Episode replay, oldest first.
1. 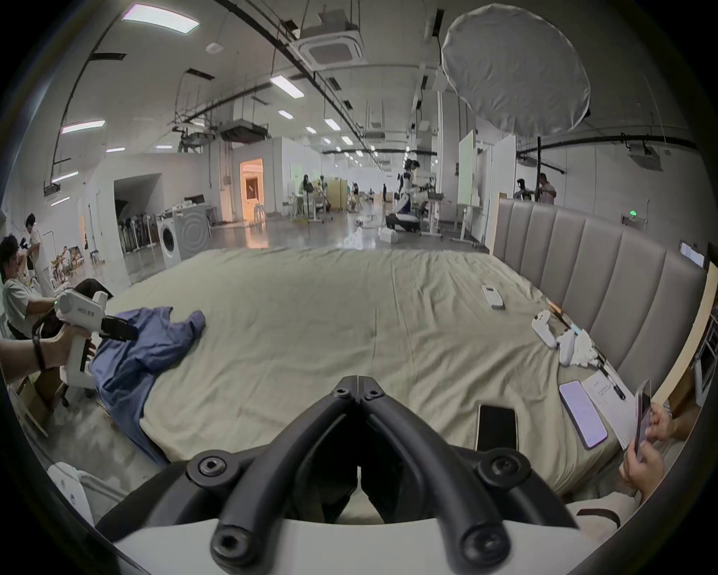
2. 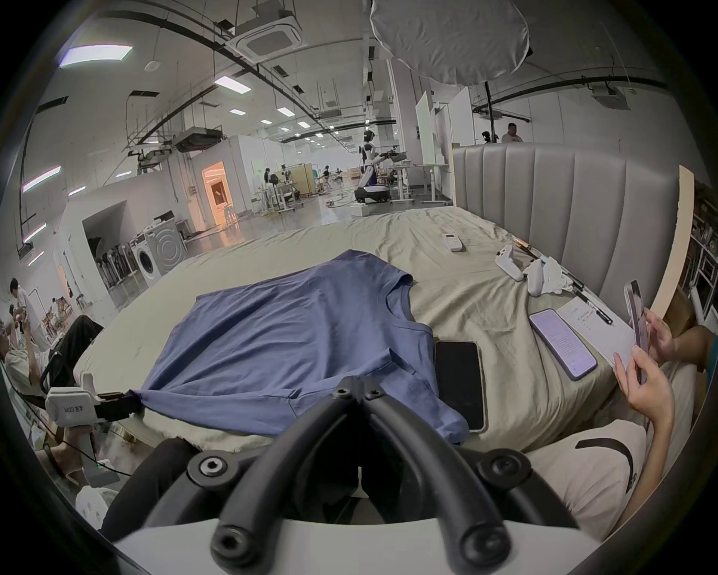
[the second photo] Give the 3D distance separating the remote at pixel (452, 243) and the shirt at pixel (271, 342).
0.59 meters

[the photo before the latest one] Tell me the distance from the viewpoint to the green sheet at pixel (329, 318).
0.54 meters

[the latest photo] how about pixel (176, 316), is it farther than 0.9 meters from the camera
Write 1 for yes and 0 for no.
0

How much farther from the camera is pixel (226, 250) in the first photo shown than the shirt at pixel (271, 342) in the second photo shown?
0.86 meters

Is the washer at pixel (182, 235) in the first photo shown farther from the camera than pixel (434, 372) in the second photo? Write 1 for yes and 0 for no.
1

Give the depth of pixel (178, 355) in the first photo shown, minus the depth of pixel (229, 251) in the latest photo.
-0.73 meters

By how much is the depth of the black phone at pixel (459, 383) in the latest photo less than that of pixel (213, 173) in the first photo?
5.39 meters

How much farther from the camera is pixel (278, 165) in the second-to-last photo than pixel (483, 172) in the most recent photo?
5.35 meters

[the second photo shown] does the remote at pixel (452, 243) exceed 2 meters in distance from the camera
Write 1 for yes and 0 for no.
0

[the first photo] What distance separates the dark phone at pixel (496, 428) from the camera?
0.24 meters

